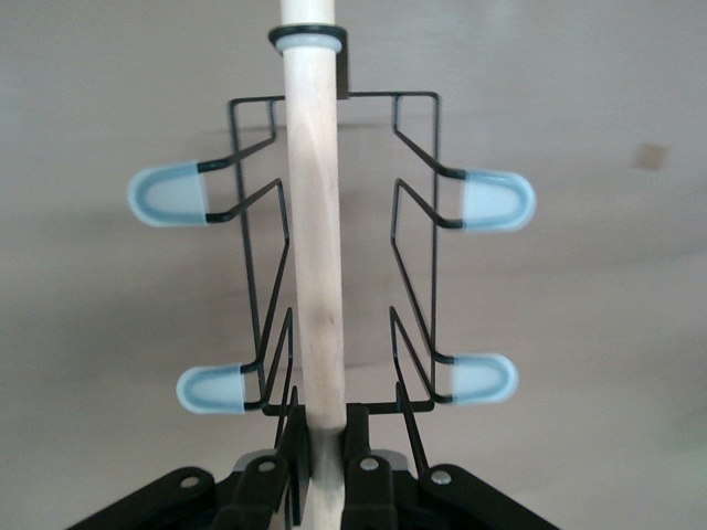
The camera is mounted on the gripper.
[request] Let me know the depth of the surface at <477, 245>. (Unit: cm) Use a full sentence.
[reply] In camera coordinates, the surface at <477, 245> has a depth of 42.7 centimeters.
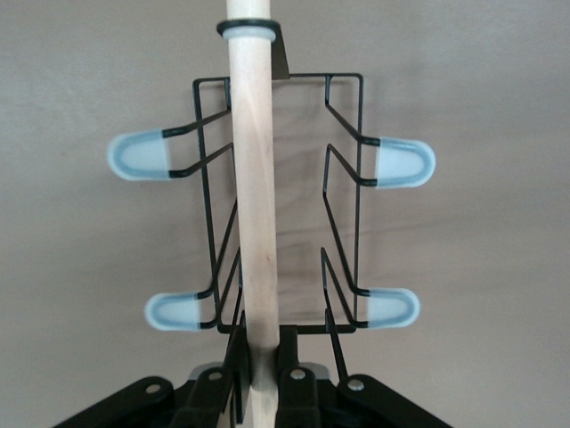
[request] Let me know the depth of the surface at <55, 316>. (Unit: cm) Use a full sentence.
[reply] In camera coordinates, the surface at <55, 316> has a depth of 36.8 centimeters.
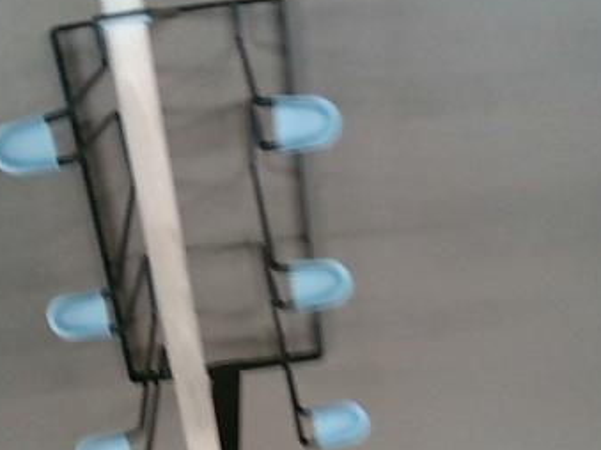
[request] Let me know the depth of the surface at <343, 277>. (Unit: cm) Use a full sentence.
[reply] In camera coordinates, the surface at <343, 277> has a depth of 29.2 centimeters.
